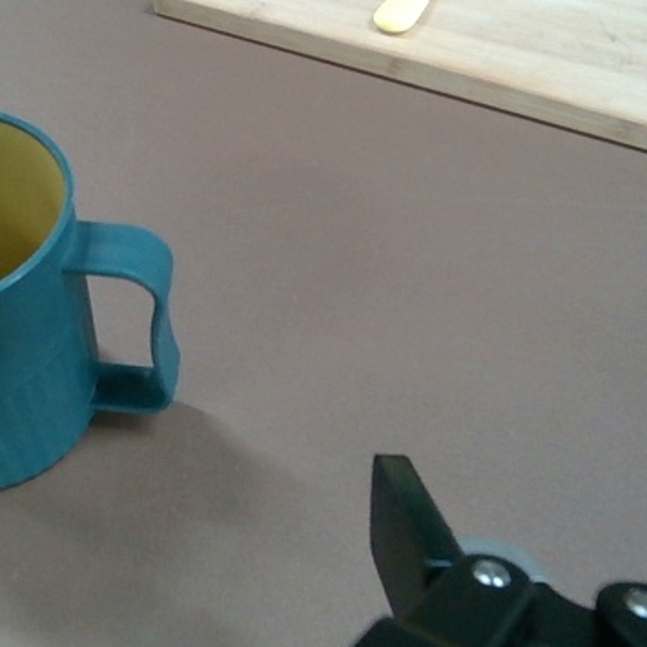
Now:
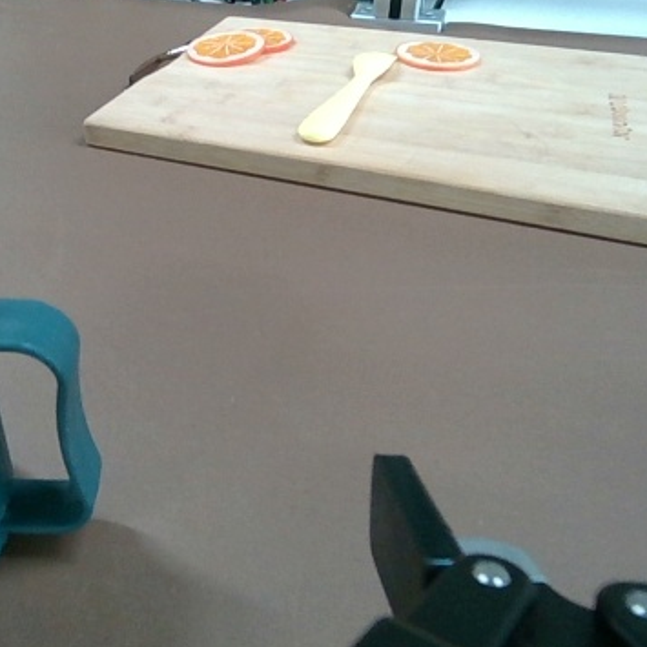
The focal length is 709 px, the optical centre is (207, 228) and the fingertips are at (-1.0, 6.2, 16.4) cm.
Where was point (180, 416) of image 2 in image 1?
[246, 311]
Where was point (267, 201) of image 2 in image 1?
[336, 91]
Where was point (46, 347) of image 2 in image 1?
[146, 274]
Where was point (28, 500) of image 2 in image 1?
[114, 383]
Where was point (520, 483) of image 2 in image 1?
[554, 400]
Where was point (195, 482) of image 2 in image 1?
[259, 373]
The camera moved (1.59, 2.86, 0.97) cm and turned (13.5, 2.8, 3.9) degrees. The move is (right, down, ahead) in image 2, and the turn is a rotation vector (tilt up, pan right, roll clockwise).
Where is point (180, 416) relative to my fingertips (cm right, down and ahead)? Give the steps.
In image 1: (246, 311)
Lens distortion: small
With the camera's turn undone = (246, 311) rotated by (-13.5, -2.8, -3.9) degrees = (224, 486)
Parallax in y = 486 - 416 = 70 px
Pixels from centre = 486 - 228 = 258 px
Depth = (focal length * move down - pixels from centre * move ahead) / parallax = (709 * 2.86 - 258 * 0.97) / 70 = (2027.74 - 250.26) / 70 = 1777.48 / 70 = 25.4 cm
Right of the camera = (x - centre x) * depth / focal length = (180 - 207) * 25.4 / 709 = -1.0 cm
Down from the camera = (y - centre y) * depth / focal length = (416 - 228) * 25.4 / 709 = 6.7 cm
From the fingertips = (right, down, depth) - fingertips = (-1.0, 6.7, 25.4) - (-1.0, 6.2, 16.4) = (0.0, 0.5, 9.0) cm
Between the fingers? no
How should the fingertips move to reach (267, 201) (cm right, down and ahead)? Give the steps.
In image 1: (336, 91)
Lens distortion: small
With the camera's turn undone = (336, 91) rotated by (-13.5, -2.8, -3.9) degrees = (295, 253)
Parallax in y = 253 - 201 = 52 px
Pixels from centre = 253 - 228 = 25 px
Depth = (focal length * move down - pixels from centre * move ahead) / parallax = (709 * 2.86 - 25 * 0.97) / 52 = (2027.74 - 24.25) / 52 = 2003.49 / 52 = 38.5 cm
Right of the camera = (x - centre x) * depth / focal length = (267 - 207) * 38.5 / 709 = 3.3 cm
Down from the camera = (y - centre y) * depth / focal length = (201 - 228) * 38.5 / 709 = -1.5 cm
From the fingertips = (right, down, depth) - fingertips = (3.3, -1.5, 38.5) - (-1.0, 6.2, 16.4) = (4.3, -7.7, 22.1) cm
Between the fingers? no
